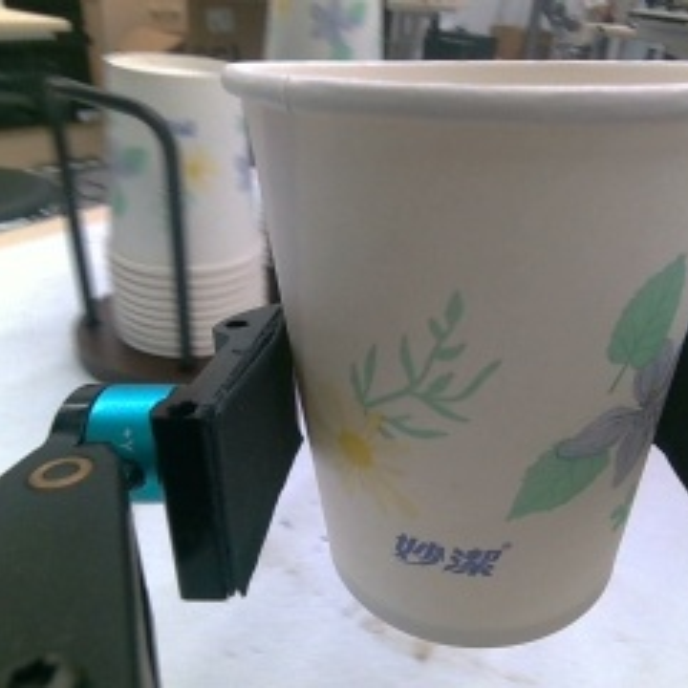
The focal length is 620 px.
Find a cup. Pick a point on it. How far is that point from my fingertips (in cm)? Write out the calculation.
Where the fingertips would meet: at (474, 384), depth ~ 11.4 cm
Cup: at (494, 193), depth ~ 6.0 cm
Ahead = object depth - fingertip depth = 6.0 - 11.4 = -5.4 cm
Right of the fingertips ~ -0.3 cm
Down from the fingertips ~ -2.2 cm
Total distance = sqrt(ahead**2 + right**2 + down**2) = sqrt((-5.4)**2 + (-0.3)**2 + (-2.2)**2) = 5.8 cm
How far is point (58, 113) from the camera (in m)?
0.25
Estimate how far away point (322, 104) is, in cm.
6.1
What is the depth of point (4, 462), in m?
0.24
